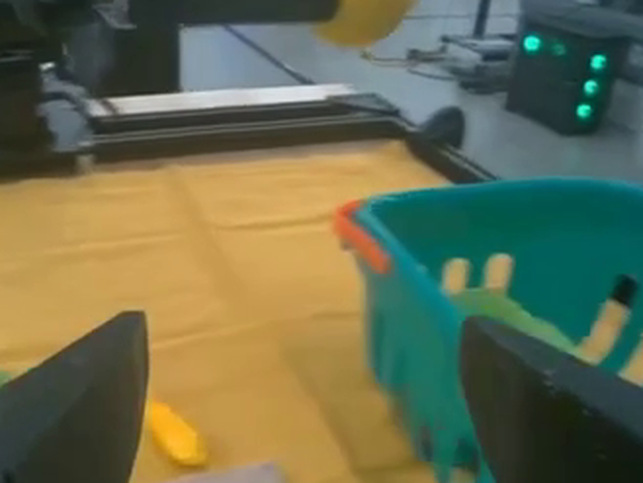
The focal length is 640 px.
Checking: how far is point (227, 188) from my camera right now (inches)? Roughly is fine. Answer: 20 inches
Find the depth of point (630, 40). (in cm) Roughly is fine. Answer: 326 centimeters
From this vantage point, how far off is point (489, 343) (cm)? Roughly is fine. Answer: 10 centimeters
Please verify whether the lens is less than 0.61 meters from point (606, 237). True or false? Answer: true
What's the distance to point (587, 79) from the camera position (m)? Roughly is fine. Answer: 3.28 meters
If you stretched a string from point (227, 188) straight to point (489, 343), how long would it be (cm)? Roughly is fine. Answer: 44 centimeters
